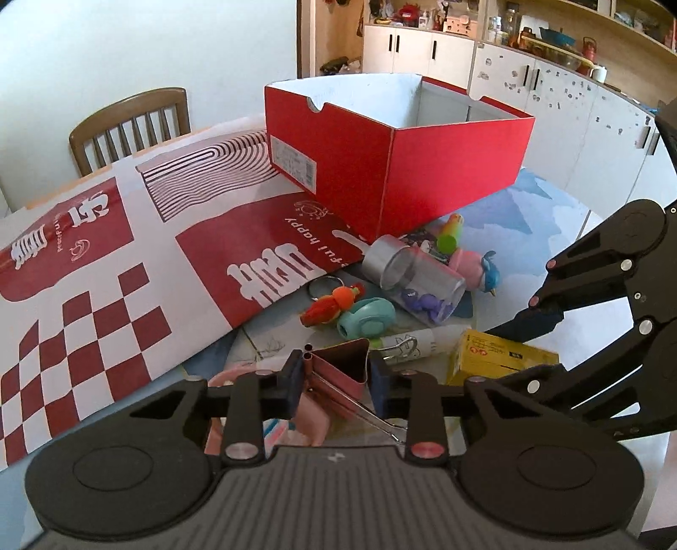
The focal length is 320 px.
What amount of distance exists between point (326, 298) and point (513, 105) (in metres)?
2.069

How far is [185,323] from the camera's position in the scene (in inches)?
8.28

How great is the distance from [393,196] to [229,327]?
0.160 meters

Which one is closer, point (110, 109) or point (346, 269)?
point (346, 269)

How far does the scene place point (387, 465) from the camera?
56 millimetres

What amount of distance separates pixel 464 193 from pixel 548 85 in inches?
71.43

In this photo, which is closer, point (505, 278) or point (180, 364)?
point (180, 364)

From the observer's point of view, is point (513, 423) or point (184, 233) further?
point (184, 233)

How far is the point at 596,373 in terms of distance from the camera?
9.6 centimetres

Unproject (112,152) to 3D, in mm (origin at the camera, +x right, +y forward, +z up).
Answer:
(-791, 848, 458)

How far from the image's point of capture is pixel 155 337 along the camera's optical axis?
0.659 ft

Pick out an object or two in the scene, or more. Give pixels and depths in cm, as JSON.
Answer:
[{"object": "pink binder clip", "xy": [339, 364], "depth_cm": 14.3}, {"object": "red-and-white patterned bag", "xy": [127, 254], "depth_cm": 26.2}, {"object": "open red box", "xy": [457, 169], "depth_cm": 27.4}, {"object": "chair", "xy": [135, 121], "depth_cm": 85.9}, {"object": "yellow box", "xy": [495, 360], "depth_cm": 16.2}, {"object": "carrot keychain", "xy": [330, 305], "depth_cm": 19.5}]

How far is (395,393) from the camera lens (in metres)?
0.097

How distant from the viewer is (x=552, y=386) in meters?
0.113

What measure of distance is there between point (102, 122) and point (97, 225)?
2.638 feet

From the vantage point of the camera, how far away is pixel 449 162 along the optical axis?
25.7cm

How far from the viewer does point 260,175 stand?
36.8 cm

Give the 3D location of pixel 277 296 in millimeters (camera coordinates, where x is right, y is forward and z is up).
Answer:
(-41, 222, -11)
